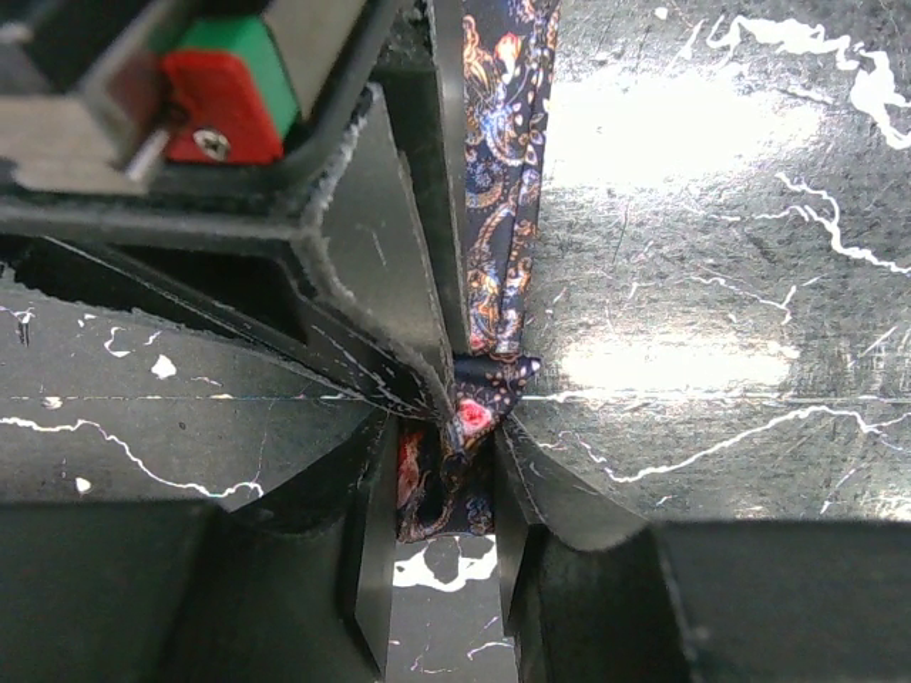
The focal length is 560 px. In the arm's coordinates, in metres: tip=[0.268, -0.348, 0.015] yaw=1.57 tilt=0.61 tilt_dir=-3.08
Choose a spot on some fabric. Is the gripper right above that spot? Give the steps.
Fabric: pixel (510, 34)
Spot straight below the gripper: (450, 418)
Gap right in the picture: about 0.012 m
Gap up in the picture: about 0.090 m
Picture right, in the arm's axes = (cos(yaw), sin(yaw)) = (cos(1.57), sin(1.57)) = (0.001, 1.000)
Picture up, in the arm's axes = (-sin(yaw), cos(yaw)) = (-1.000, 0.001)
Move = gap right * picture right + gap up * picture up = 0.012 * (0.001, 1.000) + 0.090 * (-1.000, 0.001) = (-0.090, 0.012) m
New position = tip + move = (0.268, -0.348) + (-0.090, 0.012) = (0.178, -0.336) m
Length of the move = sqrt((-0.090)^2 + 0.012^2) = 0.091 m
Lined up (within 0.02 m)? 0.091 >= 0.02, so no
